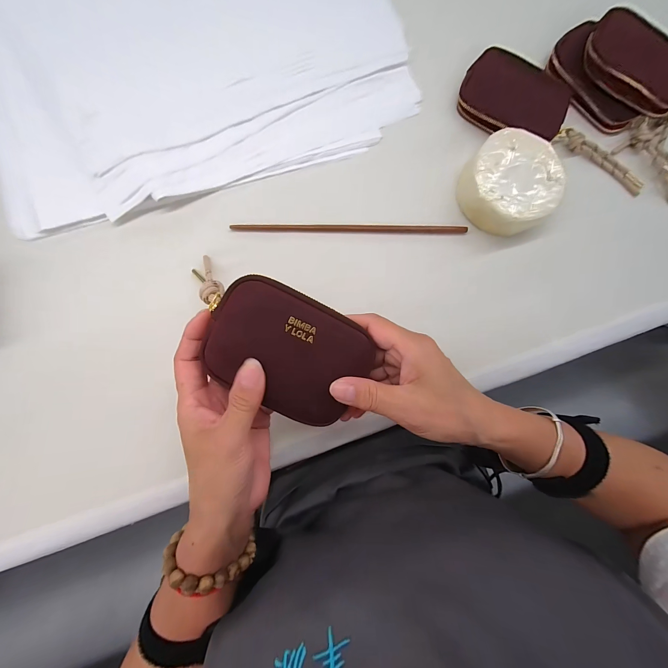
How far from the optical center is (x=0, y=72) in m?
0.28

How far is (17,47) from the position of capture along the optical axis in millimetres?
278

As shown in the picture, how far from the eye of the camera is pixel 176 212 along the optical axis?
281 millimetres

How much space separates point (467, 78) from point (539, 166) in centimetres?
12.4

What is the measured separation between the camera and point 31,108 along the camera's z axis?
0.899ft

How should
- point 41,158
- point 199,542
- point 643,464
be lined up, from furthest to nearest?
1. point 41,158
2. point 643,464
3. point 199,542

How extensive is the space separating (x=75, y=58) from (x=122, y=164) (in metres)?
0.12

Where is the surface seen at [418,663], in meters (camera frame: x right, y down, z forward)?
(0.038, 0.149, 0.130)

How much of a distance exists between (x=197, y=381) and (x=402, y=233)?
0.25 metres

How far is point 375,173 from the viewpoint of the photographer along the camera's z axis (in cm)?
31.0

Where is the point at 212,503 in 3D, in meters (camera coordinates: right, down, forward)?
(-0.077, 0.107, 0.183)

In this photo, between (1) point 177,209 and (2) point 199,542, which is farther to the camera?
(1) point 177,209

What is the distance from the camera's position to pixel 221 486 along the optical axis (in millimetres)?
180

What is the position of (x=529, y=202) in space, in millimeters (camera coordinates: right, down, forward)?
(189, -127, 278)

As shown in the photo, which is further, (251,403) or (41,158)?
(41,158)

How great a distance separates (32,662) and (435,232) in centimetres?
219.5

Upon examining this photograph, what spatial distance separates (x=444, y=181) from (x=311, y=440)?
31.0cm

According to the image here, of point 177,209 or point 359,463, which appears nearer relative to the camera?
point 177,209

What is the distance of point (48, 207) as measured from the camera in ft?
0.89

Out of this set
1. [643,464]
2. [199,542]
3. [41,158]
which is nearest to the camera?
[199,542]

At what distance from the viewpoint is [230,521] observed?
0.631ft

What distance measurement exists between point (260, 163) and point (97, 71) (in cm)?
17.4

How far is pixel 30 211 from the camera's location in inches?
10.73
